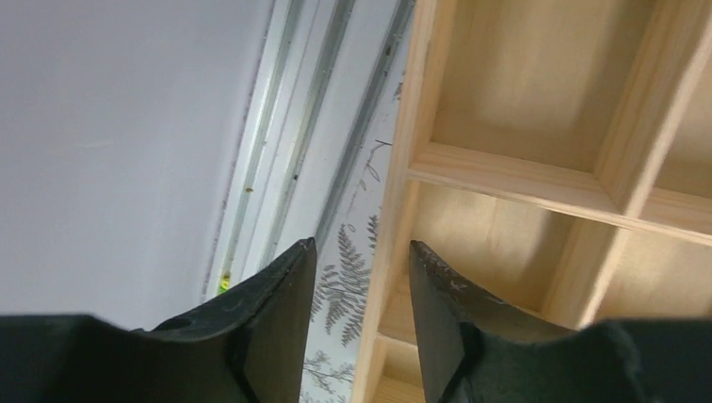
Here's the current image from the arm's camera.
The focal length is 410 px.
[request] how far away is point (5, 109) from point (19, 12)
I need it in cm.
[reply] Approx. 3.1 cm.
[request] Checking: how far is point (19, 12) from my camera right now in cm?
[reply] Approx. 12.1 cm.
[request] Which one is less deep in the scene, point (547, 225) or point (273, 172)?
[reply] Point (547, 225).
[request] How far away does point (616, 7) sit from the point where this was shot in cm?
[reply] Approx. 14.7 cm.
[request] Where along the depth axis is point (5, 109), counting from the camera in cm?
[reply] Approx. 13.0 cm.
